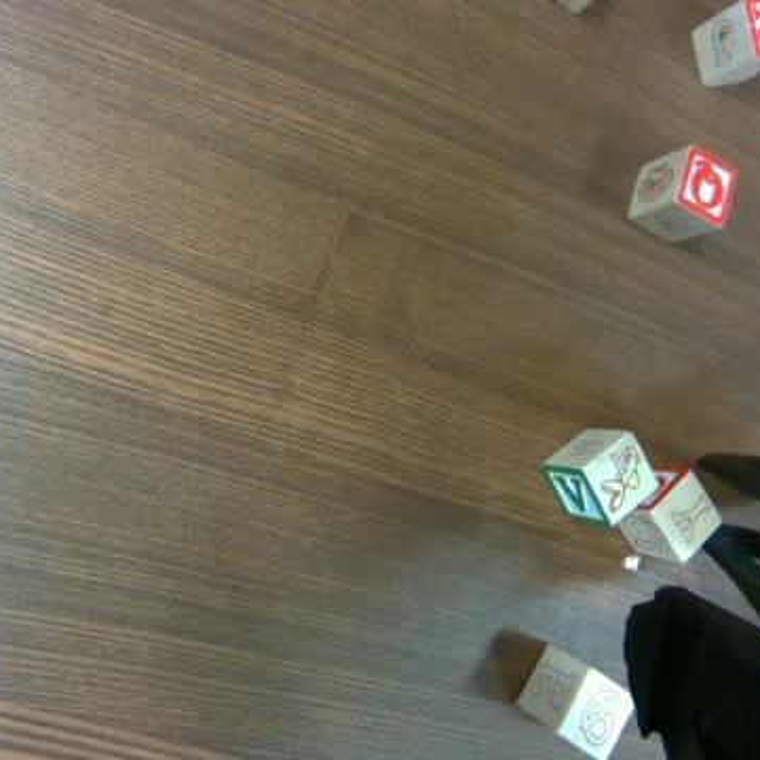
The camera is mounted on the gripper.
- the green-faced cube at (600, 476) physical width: 4.0 cm
